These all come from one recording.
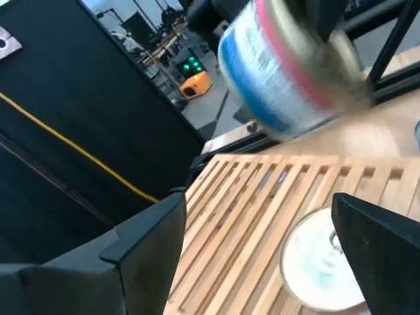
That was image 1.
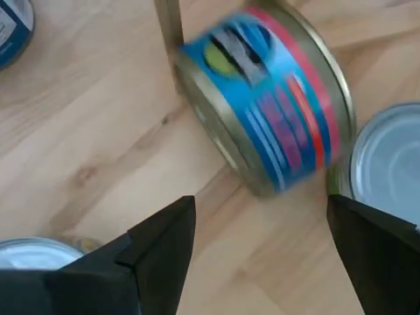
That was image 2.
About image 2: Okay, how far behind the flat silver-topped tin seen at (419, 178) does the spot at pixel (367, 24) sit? Roughly 5 centimetres
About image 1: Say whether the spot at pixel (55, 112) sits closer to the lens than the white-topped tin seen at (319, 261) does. No
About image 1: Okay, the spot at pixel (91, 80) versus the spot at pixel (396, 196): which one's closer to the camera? The spot at pixel (396, 196)
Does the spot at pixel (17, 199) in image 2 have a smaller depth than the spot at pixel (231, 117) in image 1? Yes
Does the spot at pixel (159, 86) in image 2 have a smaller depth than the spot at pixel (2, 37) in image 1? Yes
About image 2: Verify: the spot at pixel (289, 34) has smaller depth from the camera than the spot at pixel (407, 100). Yes
